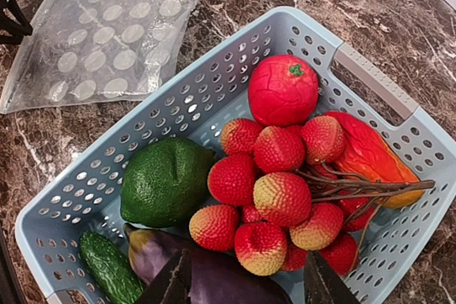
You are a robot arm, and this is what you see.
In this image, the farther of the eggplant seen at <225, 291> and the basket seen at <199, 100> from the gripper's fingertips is the basket.
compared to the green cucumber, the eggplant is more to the right in this shot.
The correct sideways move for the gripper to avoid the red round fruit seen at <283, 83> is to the left.
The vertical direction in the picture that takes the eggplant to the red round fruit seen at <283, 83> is up.
